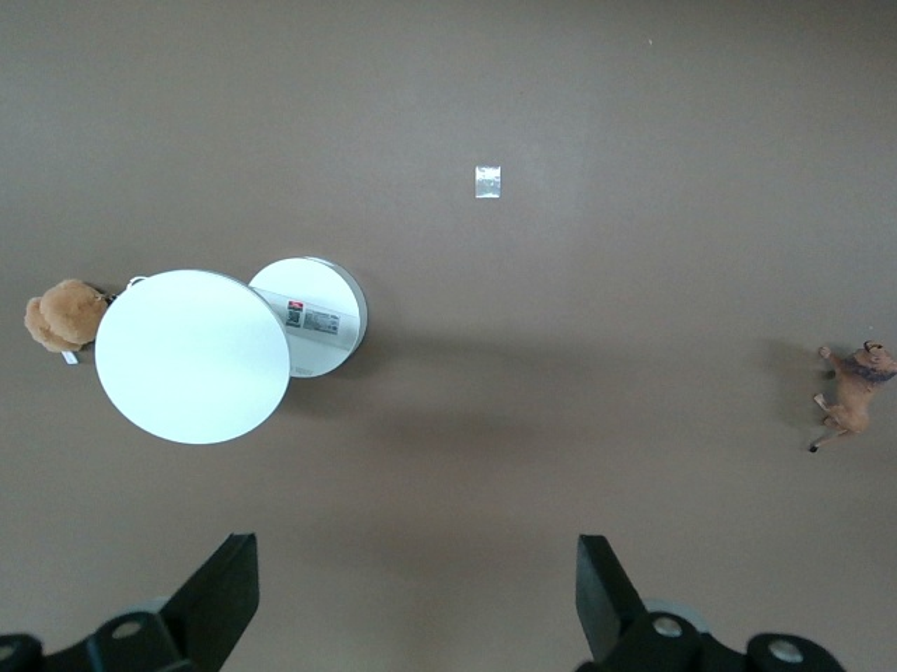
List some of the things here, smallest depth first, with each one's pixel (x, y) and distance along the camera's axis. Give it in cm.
1. white round lamp: [187, 356]; 34.8 cm
2. brown toy animal figurine: [859, 375]; 50.3 cm
3. silver square sticker: [487, 178]; 52.7 cm
4. brown plush toy: [67, 317]; 52.8 cm

